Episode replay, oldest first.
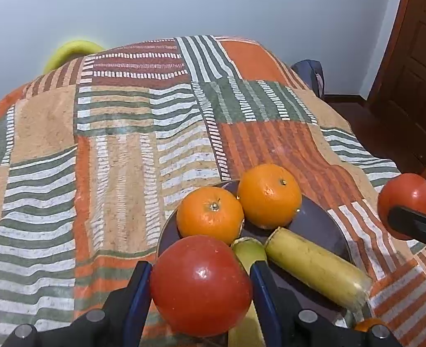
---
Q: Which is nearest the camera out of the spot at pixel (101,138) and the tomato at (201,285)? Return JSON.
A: {"answer": "tomato at (201,285)"}
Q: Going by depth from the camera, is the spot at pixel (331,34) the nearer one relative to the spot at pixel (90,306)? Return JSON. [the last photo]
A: {"answer": false}
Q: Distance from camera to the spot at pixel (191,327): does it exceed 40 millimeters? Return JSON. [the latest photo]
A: {"answer": true}
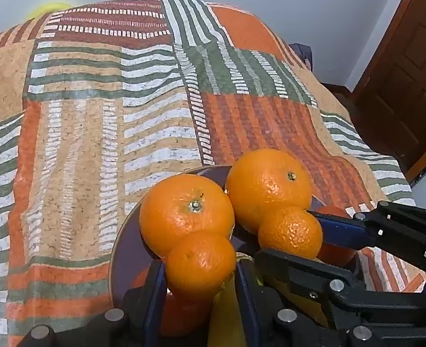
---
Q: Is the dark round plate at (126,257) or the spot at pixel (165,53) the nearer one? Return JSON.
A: {"answer": "dark round plate at (126,257)"}
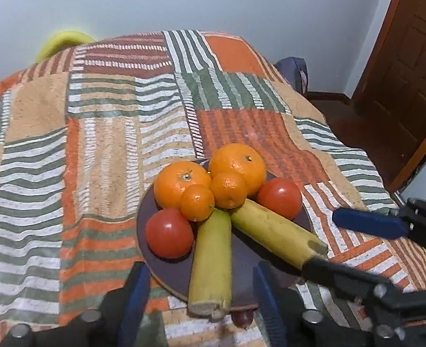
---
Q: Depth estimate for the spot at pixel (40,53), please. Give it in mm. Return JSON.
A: {"answer_mm": 874}
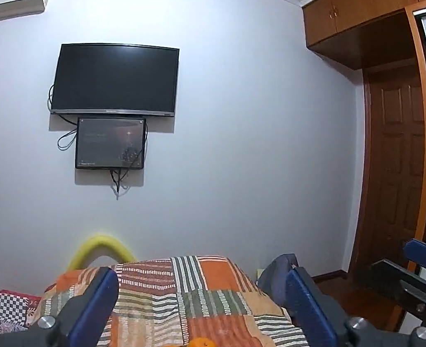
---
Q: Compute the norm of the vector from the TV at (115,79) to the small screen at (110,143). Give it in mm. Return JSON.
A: {"answer_mm": 369}
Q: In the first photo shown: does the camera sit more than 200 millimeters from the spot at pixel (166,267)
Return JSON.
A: {"answer": false}
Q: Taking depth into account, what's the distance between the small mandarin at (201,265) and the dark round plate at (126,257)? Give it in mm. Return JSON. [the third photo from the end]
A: {"answer_mm": 76}
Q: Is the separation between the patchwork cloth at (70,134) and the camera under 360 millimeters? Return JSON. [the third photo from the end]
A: {"answer": true}
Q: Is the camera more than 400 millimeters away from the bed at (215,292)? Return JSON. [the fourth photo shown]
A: {"answer": true}
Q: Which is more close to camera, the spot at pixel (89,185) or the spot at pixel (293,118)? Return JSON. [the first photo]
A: {"answer": "spot at pixel (89,185)"}
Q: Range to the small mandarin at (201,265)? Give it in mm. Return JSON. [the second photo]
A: {"answer_mm": 103}
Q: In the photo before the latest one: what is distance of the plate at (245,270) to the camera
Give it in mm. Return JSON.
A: {"answer_mm": 238}
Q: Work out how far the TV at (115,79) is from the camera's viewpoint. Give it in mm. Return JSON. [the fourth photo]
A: {"answer_mm": 1288}
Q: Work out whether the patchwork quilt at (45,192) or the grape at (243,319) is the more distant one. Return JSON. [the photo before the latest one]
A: {"answer": "patchwork quilt"}
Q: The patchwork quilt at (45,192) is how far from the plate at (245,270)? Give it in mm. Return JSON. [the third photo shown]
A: {"answer_mm": 272}
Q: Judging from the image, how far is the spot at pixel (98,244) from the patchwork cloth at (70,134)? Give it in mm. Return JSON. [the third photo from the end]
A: {"answer_mm": 126}
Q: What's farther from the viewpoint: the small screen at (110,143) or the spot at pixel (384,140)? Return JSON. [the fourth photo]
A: {"answer": "spot at pixel (384,140)"}
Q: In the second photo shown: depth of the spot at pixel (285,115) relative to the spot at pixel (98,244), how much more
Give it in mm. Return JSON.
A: {"answer_mm": 154}
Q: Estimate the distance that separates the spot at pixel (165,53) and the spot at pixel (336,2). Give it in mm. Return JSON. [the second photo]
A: {"answer_mm": 1541}
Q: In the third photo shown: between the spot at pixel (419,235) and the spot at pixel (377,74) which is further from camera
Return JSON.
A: {"answer": "spot at pixel (377,74)"}
